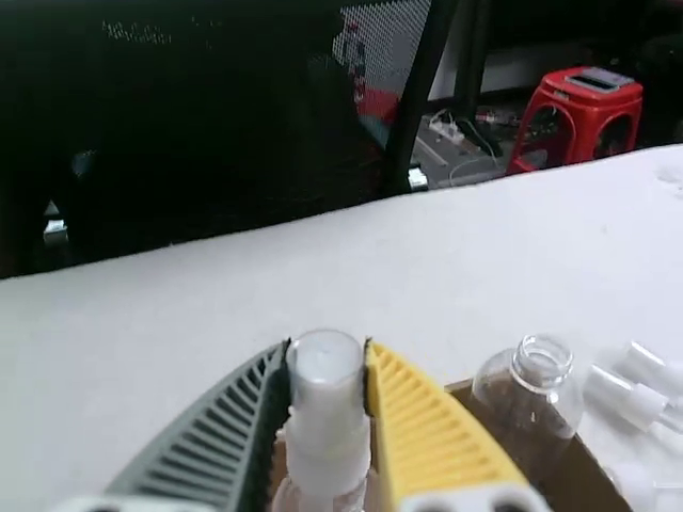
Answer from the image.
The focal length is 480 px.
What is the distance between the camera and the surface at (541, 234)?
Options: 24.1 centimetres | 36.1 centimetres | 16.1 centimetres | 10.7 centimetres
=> 36.1 centimetres
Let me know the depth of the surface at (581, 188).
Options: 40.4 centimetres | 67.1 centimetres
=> 40.4 centimetres
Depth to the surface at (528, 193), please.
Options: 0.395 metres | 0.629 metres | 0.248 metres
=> 0.395 metres
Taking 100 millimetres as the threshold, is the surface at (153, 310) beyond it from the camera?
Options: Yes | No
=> Yes
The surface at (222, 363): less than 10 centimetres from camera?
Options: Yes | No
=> No
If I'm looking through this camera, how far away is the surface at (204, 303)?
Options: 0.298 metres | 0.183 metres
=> 0.298 metres
